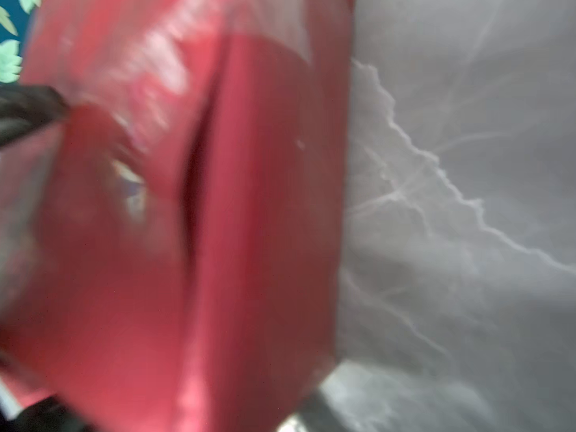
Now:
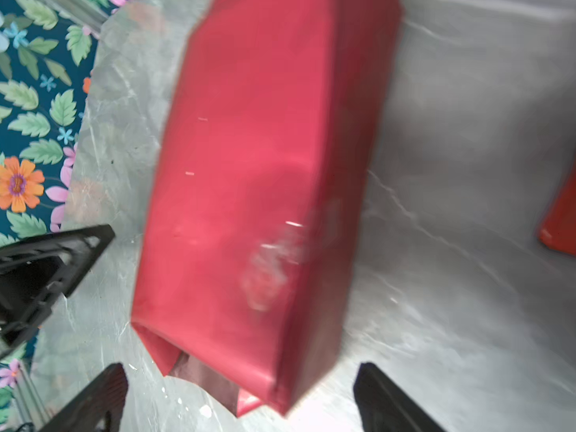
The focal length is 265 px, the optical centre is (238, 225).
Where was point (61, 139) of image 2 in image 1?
out of view
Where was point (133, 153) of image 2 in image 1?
hidden
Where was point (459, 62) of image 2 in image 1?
out of view
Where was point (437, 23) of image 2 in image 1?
out of view
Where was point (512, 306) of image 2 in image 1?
out of view
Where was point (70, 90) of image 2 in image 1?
[14, 42]
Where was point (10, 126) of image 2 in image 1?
out of view
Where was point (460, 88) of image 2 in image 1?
out of view
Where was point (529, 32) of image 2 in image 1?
out of view
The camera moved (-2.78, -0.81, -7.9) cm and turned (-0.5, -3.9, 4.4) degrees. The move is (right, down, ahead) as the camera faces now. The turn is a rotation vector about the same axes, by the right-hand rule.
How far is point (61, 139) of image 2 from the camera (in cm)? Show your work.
In image 1: out of view, so can't triangulate
Depth ≈ 60.3 cm
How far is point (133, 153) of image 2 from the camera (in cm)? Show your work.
In image 1: hidden, so can't triangulate
Depth ≈ 39.0 cm
